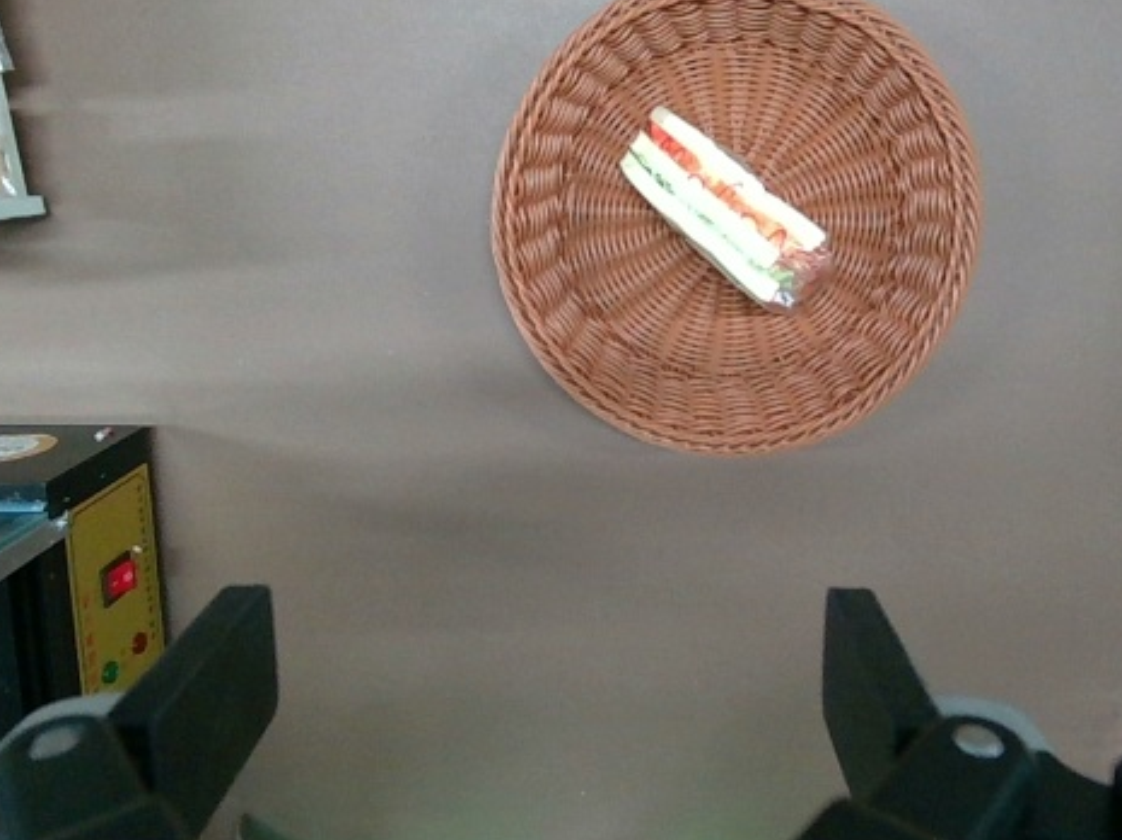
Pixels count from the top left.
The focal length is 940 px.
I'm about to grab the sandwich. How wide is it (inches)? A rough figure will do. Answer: 2
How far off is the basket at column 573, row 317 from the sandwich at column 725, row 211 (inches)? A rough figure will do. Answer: 5
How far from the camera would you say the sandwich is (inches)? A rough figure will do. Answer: 21
